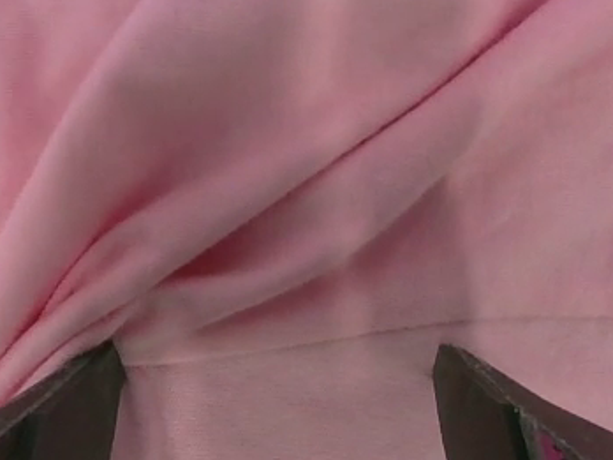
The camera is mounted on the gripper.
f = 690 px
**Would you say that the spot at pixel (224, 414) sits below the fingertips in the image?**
yes

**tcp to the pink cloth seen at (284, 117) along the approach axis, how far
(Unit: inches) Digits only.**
1.2

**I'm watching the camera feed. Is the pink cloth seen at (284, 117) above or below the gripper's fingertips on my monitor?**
above

